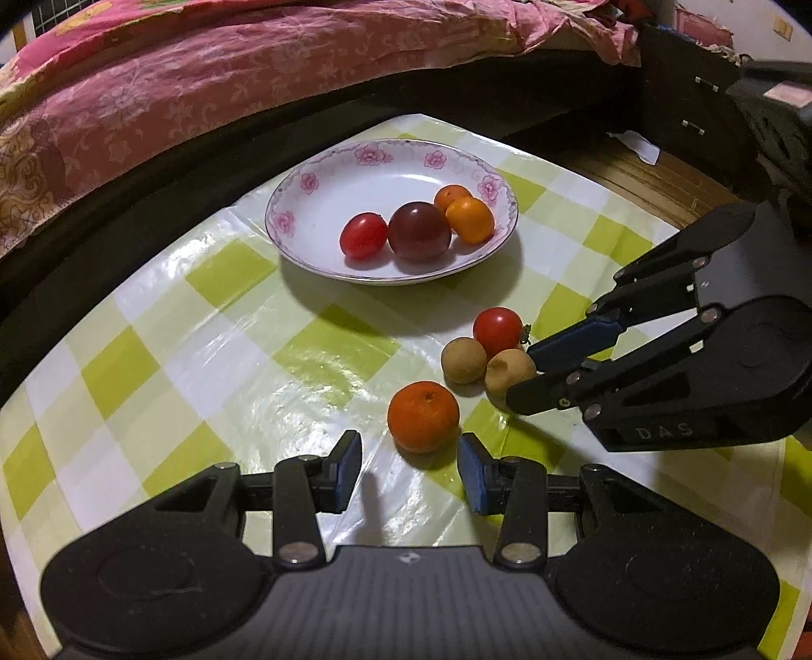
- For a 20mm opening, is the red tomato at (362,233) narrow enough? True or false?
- False
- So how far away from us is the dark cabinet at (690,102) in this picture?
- Approximately 83.9cm
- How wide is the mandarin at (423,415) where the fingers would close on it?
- Approximately 3.4cm
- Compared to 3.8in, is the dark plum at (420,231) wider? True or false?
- False
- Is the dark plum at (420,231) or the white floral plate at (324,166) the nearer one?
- The dark plum
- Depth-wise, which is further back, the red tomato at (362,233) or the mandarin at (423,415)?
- The red tomato
